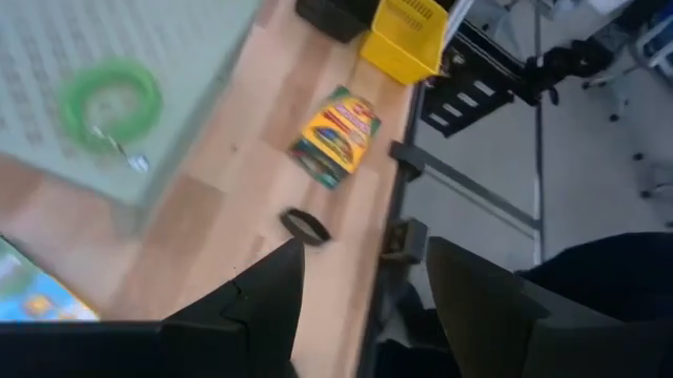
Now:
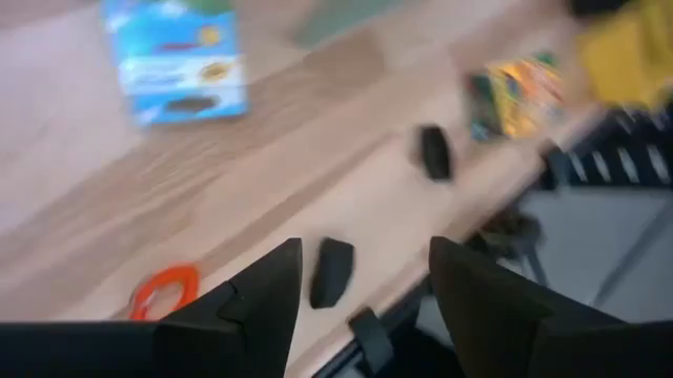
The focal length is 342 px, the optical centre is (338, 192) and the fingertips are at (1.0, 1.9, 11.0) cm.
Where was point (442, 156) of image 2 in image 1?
[310, 227]
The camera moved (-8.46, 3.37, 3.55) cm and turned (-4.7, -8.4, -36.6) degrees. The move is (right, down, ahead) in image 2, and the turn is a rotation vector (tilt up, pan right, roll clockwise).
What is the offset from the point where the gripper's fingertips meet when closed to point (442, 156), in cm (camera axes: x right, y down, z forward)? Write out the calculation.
Same point in image 1: (310, 227)
Lens distortion: small
Without the rotation = (310, 227) rotated by (4.7, 8.4, 36.6) degrees = (350, 193)
Disparity in x = 350 - 442 = -92 px
Pixels from centre = 350 - 338 = 12 px
Depth = (focal length * move right - pixels from centre * move ahead) / disparity = (342 * (-8.46) - 12 * 3.55) / (-92) = (-2893.32 - 42.6) / (-92) = -2935.92 / (-92) = 31.9 cm
Right of the camera = (x - centre x) * depth / focal length = (442 - 338) * 31.9 / 342 = 9.7 cm
Down from the camera = (y - centre y) * depth / focal length = (156 - 192) * 31.9 / 342 = -3.4 cm
Offset = (right, down, depth) - fingertips = (9.7, -3.4, 31.9) - (1.0, 1.9, 11.0) = (8.7, -5.3, 20.9) cm
Would closing now pinch that exact spot? no
